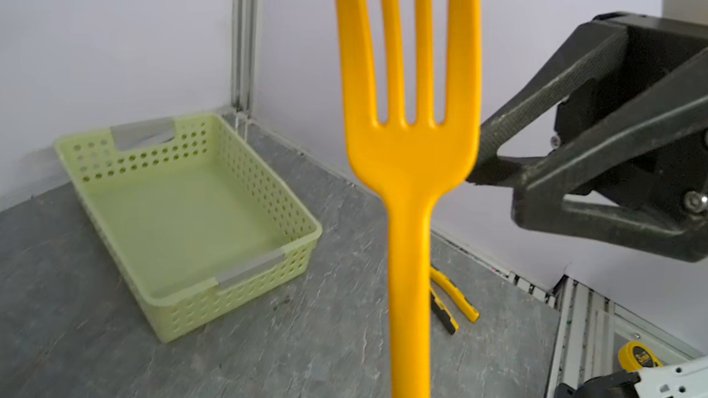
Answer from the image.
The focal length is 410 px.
need width of the basket at column 188, row 204
No need to be exact.

~22 cm

